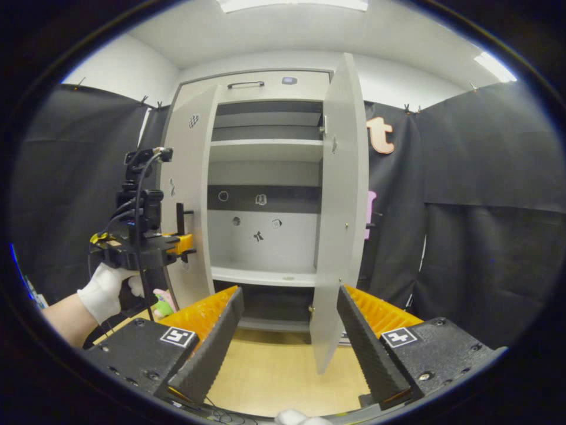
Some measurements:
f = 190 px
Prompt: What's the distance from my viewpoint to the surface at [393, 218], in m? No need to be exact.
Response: Estimated at 0.71m.

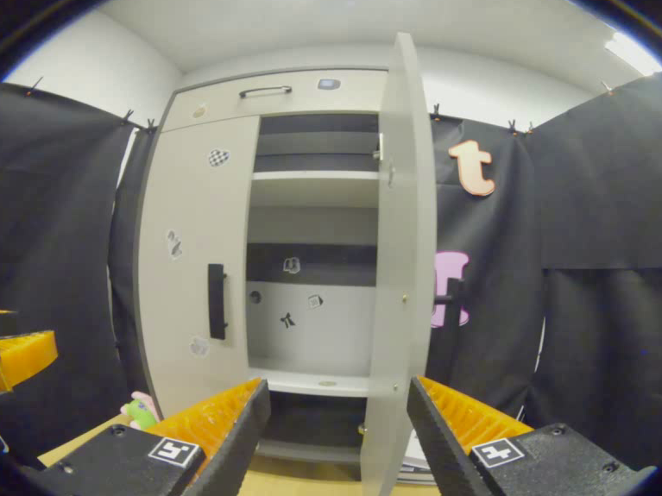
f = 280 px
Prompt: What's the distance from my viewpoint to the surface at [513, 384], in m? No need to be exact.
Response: Estimated at 0.62m.

